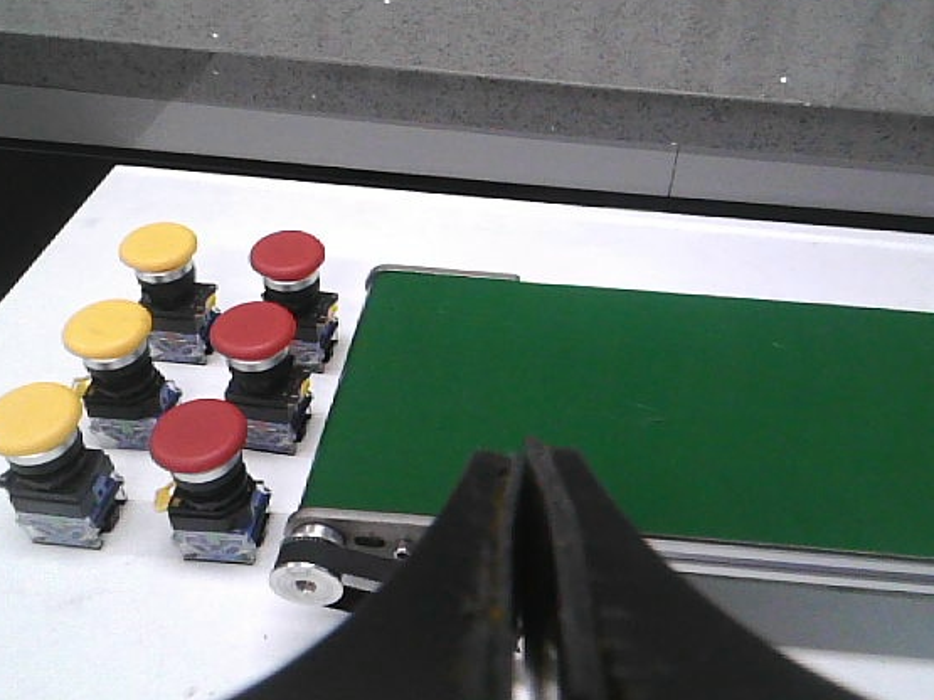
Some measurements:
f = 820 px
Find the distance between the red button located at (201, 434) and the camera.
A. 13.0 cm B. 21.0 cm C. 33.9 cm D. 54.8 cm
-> C. 33.9 cm
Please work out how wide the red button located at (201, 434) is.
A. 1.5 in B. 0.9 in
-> A. 1.5 in
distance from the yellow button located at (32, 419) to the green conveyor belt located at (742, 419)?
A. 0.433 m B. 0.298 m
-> B. 0.298 m
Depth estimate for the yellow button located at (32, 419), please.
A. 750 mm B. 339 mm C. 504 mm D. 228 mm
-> B. 339 mm
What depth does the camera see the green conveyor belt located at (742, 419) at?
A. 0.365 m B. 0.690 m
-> A. 0.365 m
